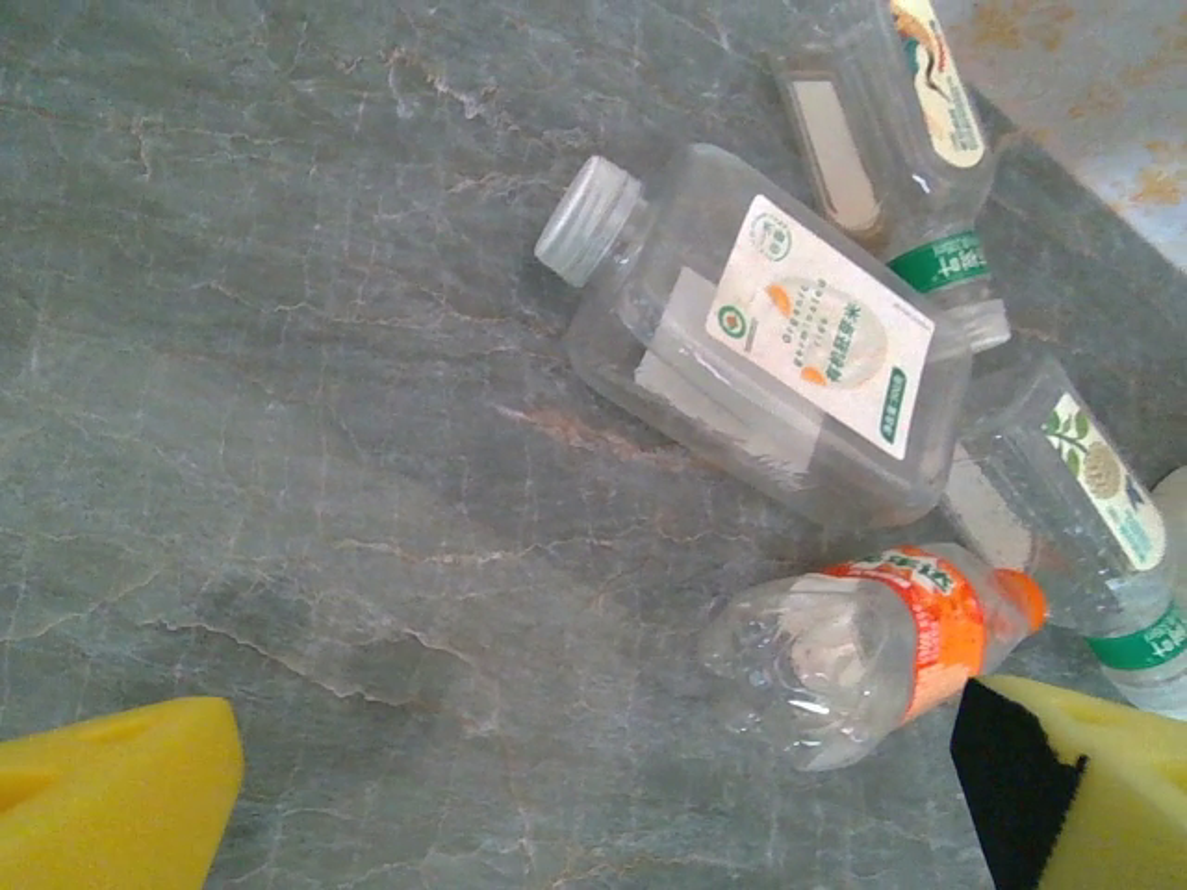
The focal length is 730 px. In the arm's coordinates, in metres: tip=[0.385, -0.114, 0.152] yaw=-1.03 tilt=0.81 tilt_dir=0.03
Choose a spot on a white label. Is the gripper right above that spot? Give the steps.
White label: at (798, 310)
Where the gripper would land: (383, 665)
Gap right in the picture ≈ 0.121 m
Gap up in the picture ≈ 0.114 m
Picture right, in the arm's axes = (cos(yaw), sin(yaw)) = (cos(-1.03), sin(-1.03)) = (0.515, -0.857)
Picture up, in the arm's axes = (-sin(yaw), cos(yaw)) = (0.857, 0.515)
Move = gap right × picture right + gap up × picture up = 0.121 × (0.515, -0.857) + 0.114 × (0.857, 0.515) = (0.160, -0.045) m
Goal = tip + move = (0.385, -0.114) + (0.160, -0.045) = (0.545, -0.159) m
Length of the move = √(0.160² + (-0.045)²) = 0.166 m
Lined up (within 0.02 m)? 0.166 ≥ 0.02, so no
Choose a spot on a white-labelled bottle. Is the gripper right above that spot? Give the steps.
White-labelled bottle: at (1032, 445)
Where the gripper would land: (383, 665)
Gap right in the picture ≈ 0.227 m
Gap up in the picture ≈ 0.076 m
Picture right, in the arm's axes = (cos(yaw), sin(yaw)) = (cos(-1.03), sin(-1.03)) = (0.515, -0.857)
Picture up, in the arm's axes = (-sin(yaw), cos(yaw)) = (0.857, 0.515)
Move = gap right × picture right + gap up × picture up = 0.227 × (0.515, -0.857) + 0.076 × (0.857, 0.515) = (0.182, -0.155) m
Goal = tip + move = (0.385, -0.114) + (0.182, -0.155) = (0.567, -0.269) m
Length of the move = √(0.182² + (-0.155)²) = 0.239 m
Lined up (within 0.02 m)? 0.239 ≥ 0.02, so no
